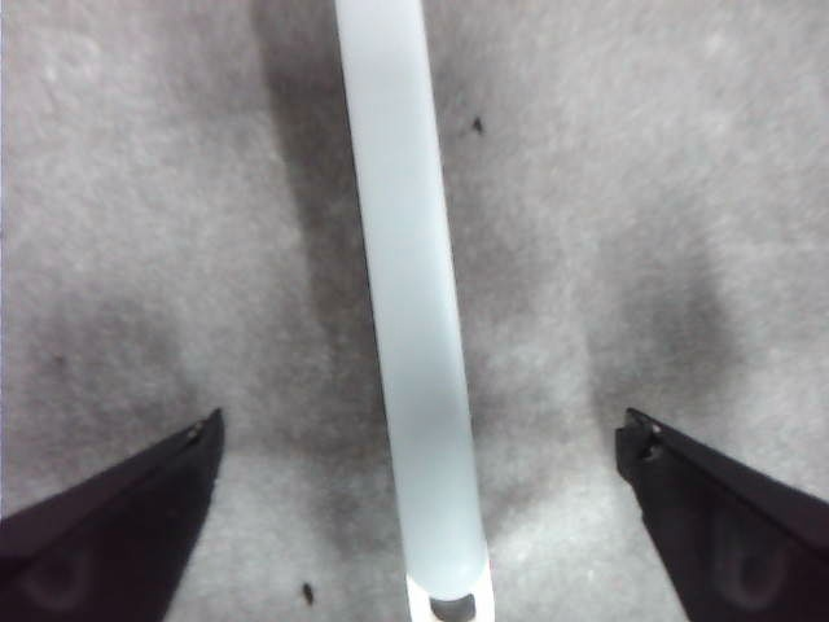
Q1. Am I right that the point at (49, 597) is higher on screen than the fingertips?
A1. No.

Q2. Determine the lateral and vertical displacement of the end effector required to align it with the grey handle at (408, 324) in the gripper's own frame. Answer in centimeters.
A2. 0.3 cm to the left; 2.6 cm up.

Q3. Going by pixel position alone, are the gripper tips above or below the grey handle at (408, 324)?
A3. Below.

